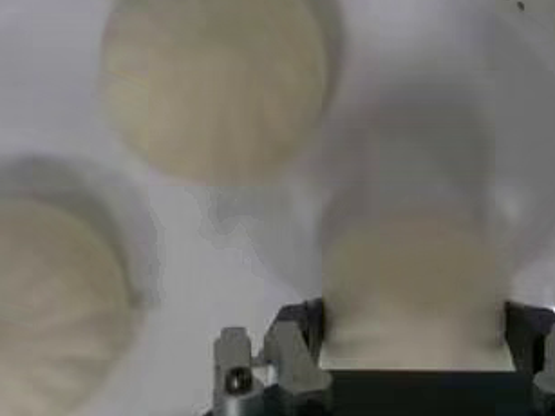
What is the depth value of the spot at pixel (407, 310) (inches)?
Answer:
Its depth is about 8.9 in.
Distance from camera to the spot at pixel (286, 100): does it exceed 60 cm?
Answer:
No
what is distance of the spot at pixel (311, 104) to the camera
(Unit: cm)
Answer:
23.1 cm or so.
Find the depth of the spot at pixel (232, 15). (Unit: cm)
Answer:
22.4 cm from the camera.
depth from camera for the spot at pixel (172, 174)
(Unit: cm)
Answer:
The spot at pixel (172, 174) sits about 23.2 cm away.
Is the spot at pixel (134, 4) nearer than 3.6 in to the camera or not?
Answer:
No
